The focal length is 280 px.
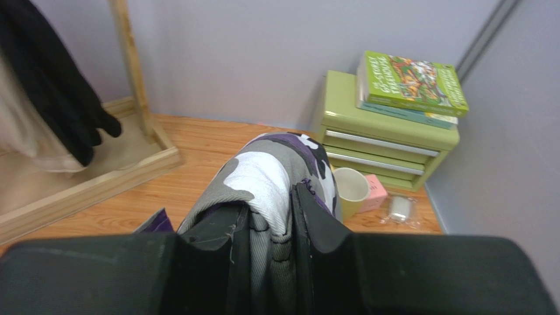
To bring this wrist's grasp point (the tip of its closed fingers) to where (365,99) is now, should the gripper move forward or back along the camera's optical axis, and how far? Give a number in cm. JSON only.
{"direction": "forward", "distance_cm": 39.7}

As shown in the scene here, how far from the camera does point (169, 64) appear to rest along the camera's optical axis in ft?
2.185

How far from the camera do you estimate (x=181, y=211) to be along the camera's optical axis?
0.568 meters

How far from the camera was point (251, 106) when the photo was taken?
29.46 inches

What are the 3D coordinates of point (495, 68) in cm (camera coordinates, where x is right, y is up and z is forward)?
(45.1, 18.2, 57.4)

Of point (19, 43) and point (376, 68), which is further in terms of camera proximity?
point (376, 68)

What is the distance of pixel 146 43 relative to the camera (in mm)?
630

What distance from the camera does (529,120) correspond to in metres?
0.493

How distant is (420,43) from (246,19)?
1.264 feet

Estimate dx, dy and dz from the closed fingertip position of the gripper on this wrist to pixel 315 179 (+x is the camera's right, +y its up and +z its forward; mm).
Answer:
(22, 5, 5)

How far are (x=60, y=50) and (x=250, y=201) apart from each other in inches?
16.56

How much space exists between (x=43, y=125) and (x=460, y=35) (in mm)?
804

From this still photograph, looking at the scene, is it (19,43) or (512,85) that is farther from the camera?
(512,85)

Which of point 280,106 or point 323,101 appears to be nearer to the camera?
point 323,101

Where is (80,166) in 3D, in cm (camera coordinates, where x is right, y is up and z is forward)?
(-34.8, -1.9, 49.7)

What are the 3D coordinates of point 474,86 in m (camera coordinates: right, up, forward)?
(0.441, 0.155, 0.620)

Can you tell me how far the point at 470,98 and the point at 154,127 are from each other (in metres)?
0.722

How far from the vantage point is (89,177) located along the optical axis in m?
0.584

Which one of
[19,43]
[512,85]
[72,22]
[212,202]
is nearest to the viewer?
[212,202]

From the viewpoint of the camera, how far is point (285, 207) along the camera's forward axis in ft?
0.362

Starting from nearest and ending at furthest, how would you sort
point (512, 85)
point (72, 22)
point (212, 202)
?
point (212, 202)
point (512, 85)
point (72, 22)

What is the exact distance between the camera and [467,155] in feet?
2.038

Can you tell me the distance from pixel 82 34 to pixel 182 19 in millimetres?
235

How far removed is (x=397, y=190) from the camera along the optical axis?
678 mm

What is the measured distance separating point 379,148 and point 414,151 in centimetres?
7.2

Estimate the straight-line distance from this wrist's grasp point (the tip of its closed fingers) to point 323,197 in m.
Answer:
0.029

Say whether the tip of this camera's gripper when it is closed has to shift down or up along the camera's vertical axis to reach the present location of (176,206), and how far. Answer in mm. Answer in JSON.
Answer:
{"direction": "down", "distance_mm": 85}
